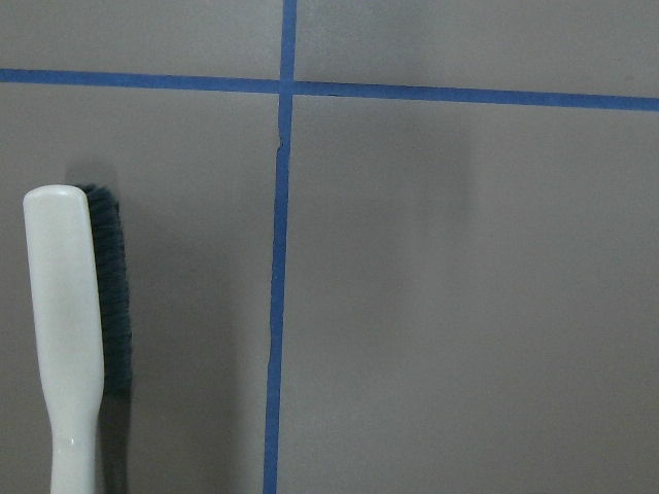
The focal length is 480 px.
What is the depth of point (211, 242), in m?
0.352
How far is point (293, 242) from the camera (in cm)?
35.3
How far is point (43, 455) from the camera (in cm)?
35.1
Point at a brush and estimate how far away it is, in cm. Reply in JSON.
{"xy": [74, 237], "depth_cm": 30.5}
